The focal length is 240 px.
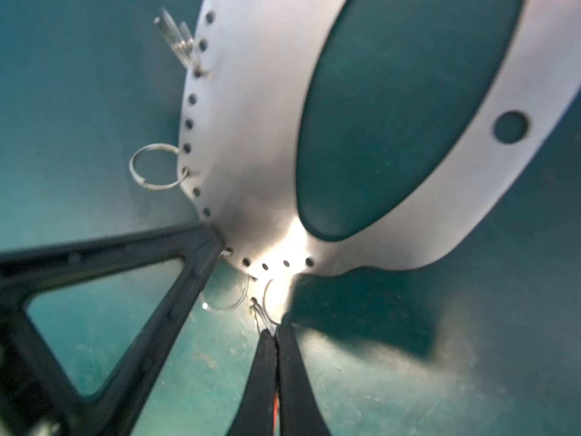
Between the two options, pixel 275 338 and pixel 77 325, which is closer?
pixel 275 338

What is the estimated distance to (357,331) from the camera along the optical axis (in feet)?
0.34

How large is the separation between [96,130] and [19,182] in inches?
3.22

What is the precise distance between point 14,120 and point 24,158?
22 millimetres

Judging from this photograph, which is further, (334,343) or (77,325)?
(77,325)

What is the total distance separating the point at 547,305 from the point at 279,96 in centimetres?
10.9

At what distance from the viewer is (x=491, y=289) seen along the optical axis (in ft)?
0.29

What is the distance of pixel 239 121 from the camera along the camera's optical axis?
0.310ft

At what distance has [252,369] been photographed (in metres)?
0.07

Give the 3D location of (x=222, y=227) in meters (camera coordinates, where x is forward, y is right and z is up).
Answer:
(0.110, -0.031, -0.004)

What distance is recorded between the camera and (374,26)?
79mm

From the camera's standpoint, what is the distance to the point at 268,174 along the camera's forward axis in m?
0.10

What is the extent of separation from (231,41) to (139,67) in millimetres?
52

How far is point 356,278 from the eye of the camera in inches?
3.93

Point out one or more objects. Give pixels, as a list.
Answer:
- red-orange-tagged key (276, 408)
- wire ring (242, 298)

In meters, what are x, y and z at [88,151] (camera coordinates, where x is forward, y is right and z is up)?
(0.125, -0.111, 0.034)

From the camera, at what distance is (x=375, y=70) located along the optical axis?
0.269 ft

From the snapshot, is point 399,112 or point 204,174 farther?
point 204,174
